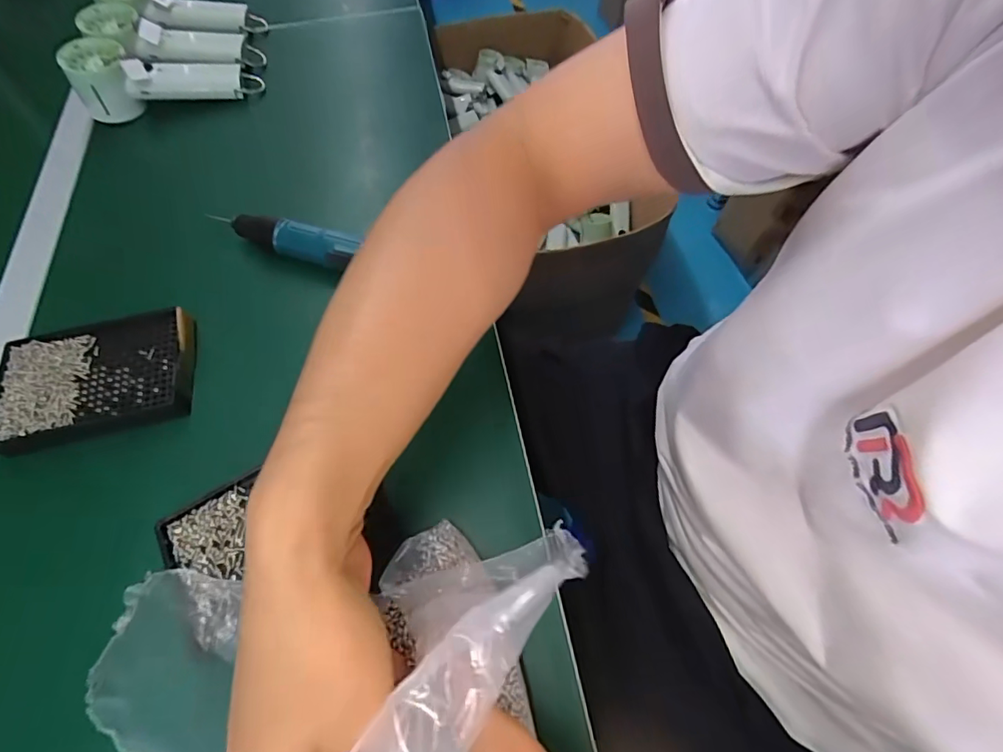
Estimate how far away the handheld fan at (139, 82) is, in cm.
55.4
